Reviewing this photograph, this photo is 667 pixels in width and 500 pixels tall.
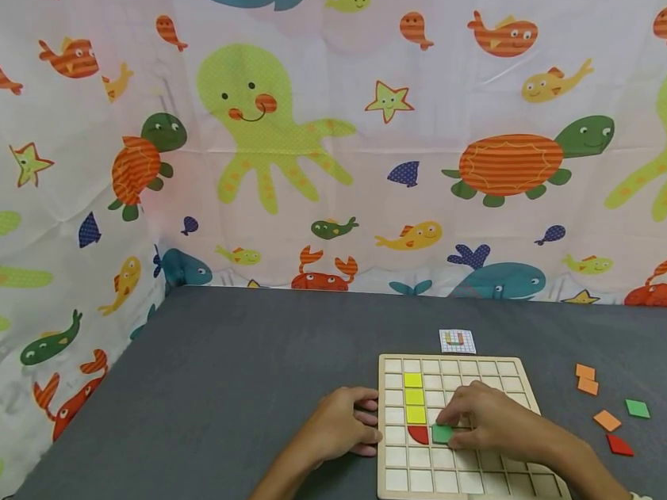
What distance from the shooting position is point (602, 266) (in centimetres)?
63.6

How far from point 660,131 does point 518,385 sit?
1.448 ft

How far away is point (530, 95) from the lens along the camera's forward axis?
1.631 feet

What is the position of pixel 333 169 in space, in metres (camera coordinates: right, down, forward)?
(0.001, -0.141, 0.609)

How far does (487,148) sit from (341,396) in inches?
16.97

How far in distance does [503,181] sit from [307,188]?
310 millimetres

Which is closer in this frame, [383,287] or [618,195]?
[618,195]

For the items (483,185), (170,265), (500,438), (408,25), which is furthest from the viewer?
(170,265)

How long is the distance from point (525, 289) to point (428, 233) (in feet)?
0.77

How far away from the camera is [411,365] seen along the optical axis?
597 mm

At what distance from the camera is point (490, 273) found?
69.0 centimetres

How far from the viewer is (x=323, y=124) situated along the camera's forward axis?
1.870 ft

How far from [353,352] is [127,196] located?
44.3cm

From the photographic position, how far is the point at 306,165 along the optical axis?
2.007ft

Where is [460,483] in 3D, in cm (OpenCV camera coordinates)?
(15.1, 31.0, 44.4)

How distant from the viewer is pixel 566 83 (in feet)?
1.58

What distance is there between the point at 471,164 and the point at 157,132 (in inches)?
19.30

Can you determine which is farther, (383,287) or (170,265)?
(170,265)

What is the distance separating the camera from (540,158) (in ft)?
1.78

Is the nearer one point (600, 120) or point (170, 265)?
point (600, 120)

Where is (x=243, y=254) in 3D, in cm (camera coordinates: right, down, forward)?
(-17.0, 1.0, 74.8)

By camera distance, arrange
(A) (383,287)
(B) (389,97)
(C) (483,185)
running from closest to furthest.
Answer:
(B) (389,97), (C) (483,185), (A) (383,287)

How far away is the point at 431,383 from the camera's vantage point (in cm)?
56.5
